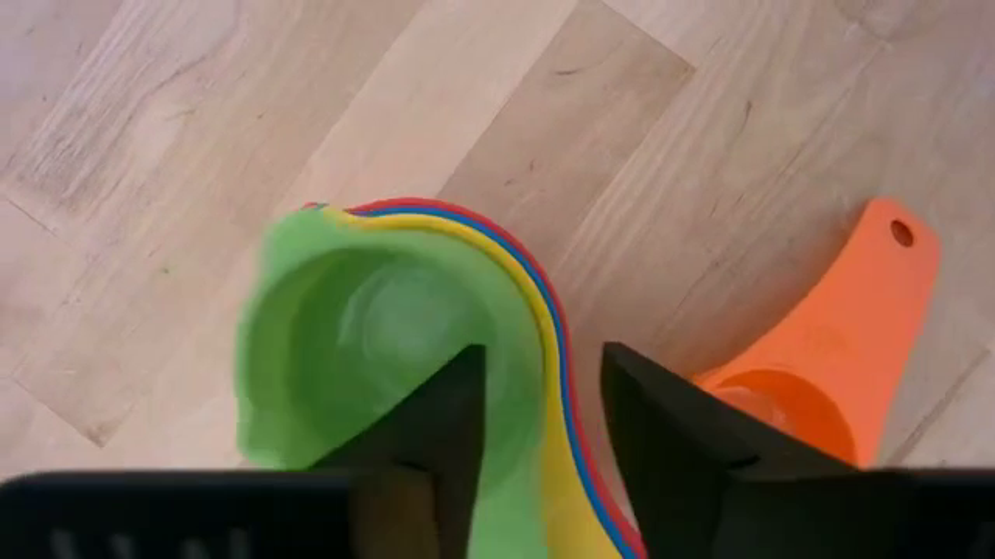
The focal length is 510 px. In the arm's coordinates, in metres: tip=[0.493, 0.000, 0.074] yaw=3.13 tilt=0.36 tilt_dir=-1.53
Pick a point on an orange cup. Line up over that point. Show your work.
Orange cup: at (824, 350)
Going straight down, the gripper lands at: (546, 367)
Error right in the picture: about 0.086 m
Error up in the picture: about -0.001 m
Picture right, in the arm's axes = (cos(yaw), sin(yaw)) = (cos(3.13), sin(3.13)) = (-1.000, 0.012)
Picture up, in the arm's axes = (-sin(yaw), cos(yaw)) = (-0.012, -1.000)
Move = error right * picture right + error up * picture up = 0.086 * (-1.000, 0.012) + (-0.001) * (-0.012, -1.000) = (-0.086, 0.002) m
Target = tip + move = (0.493, 0.000) + (-0.086, 0.002) = (0.407, 0.002) m
Length of the move = sqrt((-0.086)^2 + 0.002^2) = 0.086 m
Lined up before moving (within 0.02 m)? 0.086 >= 0.02, so no
